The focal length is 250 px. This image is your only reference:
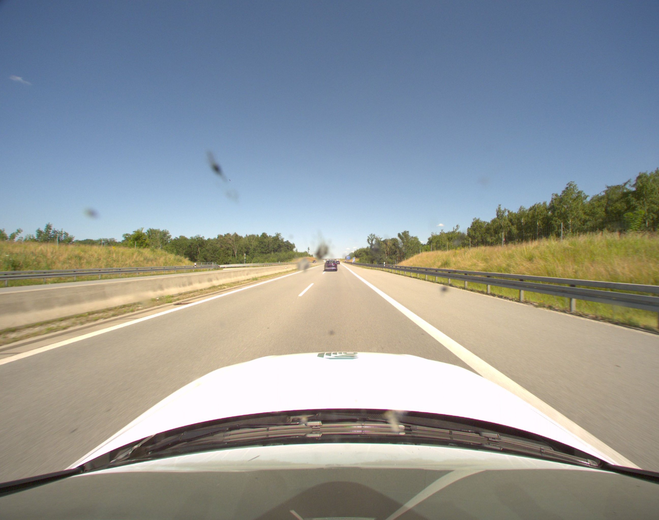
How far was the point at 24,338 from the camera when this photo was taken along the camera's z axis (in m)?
4.89

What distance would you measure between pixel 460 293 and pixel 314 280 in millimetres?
10819

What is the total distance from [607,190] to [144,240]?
11057 centimetres

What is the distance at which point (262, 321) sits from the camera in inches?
248

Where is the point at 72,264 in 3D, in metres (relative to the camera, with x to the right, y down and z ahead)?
(-24.60, 0.58, 23.17)

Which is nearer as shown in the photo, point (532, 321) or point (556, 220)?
point (532, 321)

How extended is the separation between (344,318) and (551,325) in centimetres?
469

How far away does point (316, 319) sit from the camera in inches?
252

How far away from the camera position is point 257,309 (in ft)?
26.1

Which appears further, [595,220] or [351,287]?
[595,220]

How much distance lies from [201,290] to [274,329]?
8.71 metres

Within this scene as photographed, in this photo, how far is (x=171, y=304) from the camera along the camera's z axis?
894cm

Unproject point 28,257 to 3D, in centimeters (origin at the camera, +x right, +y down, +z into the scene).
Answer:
(-2524, -10, 2039)

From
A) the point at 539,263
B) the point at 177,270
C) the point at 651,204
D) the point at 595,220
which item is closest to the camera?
the point at 539,263

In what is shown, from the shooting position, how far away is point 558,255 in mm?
12834

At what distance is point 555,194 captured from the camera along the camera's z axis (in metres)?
57.2

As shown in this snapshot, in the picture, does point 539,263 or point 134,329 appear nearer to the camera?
point 134,329

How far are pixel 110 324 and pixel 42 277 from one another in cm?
1846

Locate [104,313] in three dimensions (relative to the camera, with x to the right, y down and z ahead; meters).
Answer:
(-6.62, 1.57, 7.10)

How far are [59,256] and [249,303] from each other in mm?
26328

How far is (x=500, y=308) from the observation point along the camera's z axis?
756 centimetres

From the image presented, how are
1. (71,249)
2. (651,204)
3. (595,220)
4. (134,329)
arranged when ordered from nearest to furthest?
(134,329) → (71,249) → (651,204) → (595,220)

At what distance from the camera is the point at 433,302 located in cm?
874
